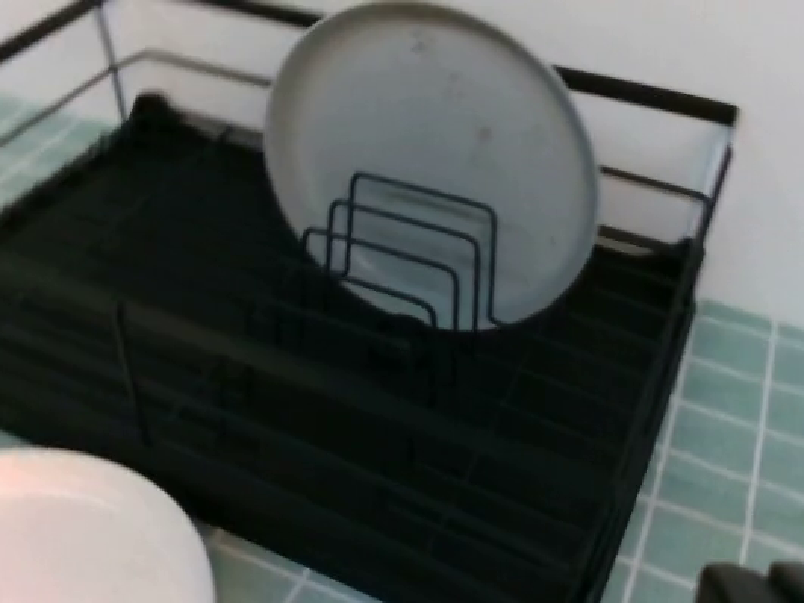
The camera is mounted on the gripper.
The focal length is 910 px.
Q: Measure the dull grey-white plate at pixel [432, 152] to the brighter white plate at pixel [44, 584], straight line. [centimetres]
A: The distance is about 30.3 centimetres.
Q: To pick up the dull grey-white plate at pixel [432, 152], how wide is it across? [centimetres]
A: Around 20.5 centimetres, I'd say.
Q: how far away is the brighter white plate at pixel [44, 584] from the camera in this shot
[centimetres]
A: The brighter white plate at pixel [44, 584] sits about 38.3 centimetres away.
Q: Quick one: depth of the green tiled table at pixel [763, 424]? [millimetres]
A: 488 millimetres or so.
